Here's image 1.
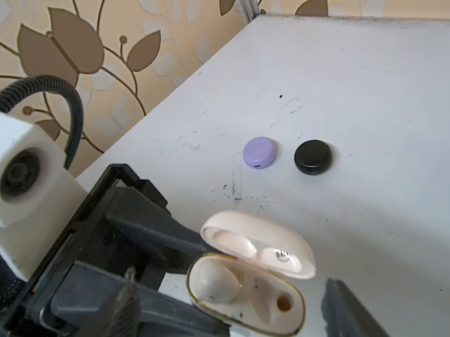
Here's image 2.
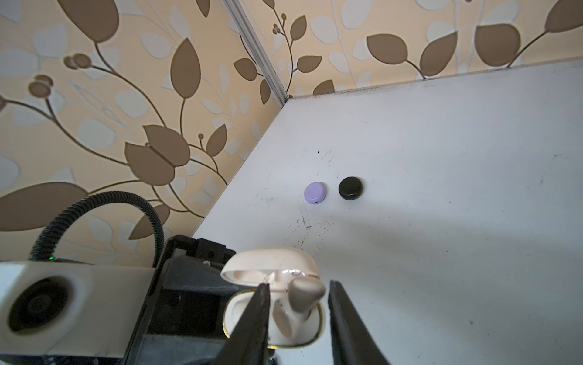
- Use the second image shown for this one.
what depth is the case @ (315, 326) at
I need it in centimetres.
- 10.4 cm.
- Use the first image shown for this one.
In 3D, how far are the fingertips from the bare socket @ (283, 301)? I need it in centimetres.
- 5.0 cm.
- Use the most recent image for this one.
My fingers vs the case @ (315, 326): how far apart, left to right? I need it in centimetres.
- Right 1.0 cm.
